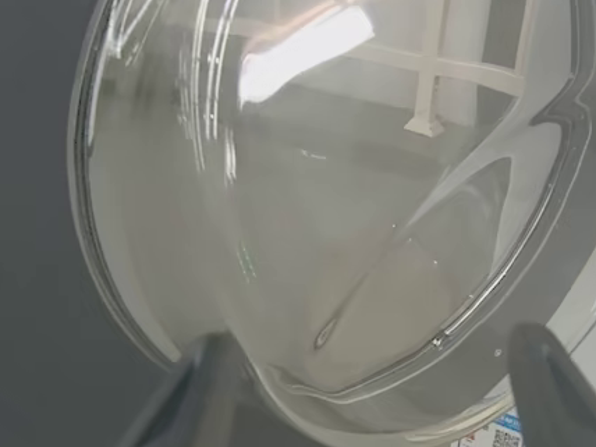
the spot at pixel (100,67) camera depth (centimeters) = 23.9
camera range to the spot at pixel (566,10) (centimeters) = 29.5
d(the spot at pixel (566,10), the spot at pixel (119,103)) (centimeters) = 19.9
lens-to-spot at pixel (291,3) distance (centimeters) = 23.4
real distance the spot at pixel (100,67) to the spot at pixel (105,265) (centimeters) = 7.4
